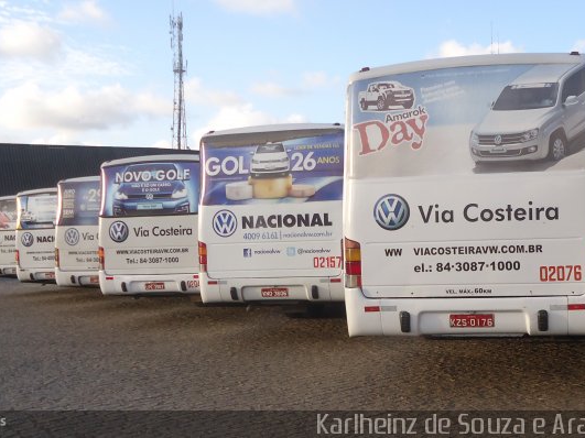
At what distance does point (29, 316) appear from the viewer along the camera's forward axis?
50.0ft

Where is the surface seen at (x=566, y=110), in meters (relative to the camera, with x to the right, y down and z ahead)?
(2.57, -1.02, 7.67)

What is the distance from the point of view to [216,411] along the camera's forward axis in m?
7.09

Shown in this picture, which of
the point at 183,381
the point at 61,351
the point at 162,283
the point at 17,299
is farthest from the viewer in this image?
the point at 17,299

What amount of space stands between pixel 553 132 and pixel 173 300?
11313 mm

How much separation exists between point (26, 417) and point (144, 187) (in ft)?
23.2

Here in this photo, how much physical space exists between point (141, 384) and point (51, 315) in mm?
7680

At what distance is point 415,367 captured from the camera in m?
8.94

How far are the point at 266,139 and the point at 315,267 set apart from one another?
192 cm

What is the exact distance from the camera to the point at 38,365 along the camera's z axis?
31.4 feet

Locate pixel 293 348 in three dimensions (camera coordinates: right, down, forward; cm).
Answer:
(1, 166, 1044)

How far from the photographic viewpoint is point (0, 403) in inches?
298

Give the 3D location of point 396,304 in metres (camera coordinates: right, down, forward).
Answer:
(1.01, 0.83, 7.94)

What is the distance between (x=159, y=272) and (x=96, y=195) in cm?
363

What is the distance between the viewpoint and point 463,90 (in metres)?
7.90

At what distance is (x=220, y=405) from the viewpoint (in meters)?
7.30

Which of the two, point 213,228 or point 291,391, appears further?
point 213,228

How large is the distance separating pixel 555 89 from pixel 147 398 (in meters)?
4.86

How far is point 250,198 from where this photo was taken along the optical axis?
37.0 feet

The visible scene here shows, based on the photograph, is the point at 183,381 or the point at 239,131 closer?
the point at 183,381

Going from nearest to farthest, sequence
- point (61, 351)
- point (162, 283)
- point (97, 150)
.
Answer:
point (61, 351) → point (162, 283) → point (97, 150)

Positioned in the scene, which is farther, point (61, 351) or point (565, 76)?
point (61, 351)

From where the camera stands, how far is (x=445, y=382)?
26.5ft
